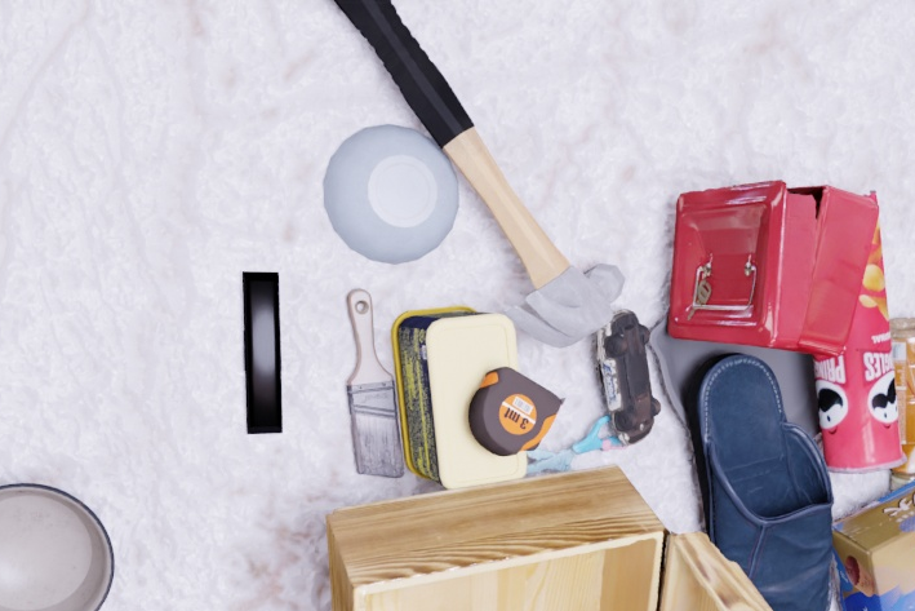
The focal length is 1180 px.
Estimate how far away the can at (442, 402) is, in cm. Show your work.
Edge pixels: (456, 306), (456, 489)
True size across the view ≈ 14.0 cm
Apparent size = 489 − 306 = 183 px
Distance from the camera = focal length × true size ÷ apparent size = 1180 × 14.0 ÷ 183 = 90.3 cm
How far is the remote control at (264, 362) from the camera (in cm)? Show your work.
Edge pixels: (260, 271), (264, 433)
True size across the view ≈ 12.3 cm
Apparent size = √((264 − 260)² + (433 − 271)²) = 162 px
Distance from the camera = focal length × true size ÷ apparent size = 1180 × 12.3 ÷ 162 = 89.6 cm
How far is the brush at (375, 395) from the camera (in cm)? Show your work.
Edge pixels: (356, 288), (381, 477)
True size across the view ≈ 14.9 cm
Apparent size = √((381 − 356)² + (477 − 288)²) = 191 px
Distance from the camera = focal length × true size ÷ apparent size = 1180 × 14.9 ÷ 191 = 92.1 cm
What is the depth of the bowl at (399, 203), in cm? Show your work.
Edge pixels: (390, 125), (391, 264)
True size across the view ≈ 10.6 cm
Apparent size = √((391 − 390)² + (264 − 125)²) = 139 px
Distance from the camera = focal length × true size ÷ apparent size = 1180 × 10.6 ÷ 139 = 90.0 cm
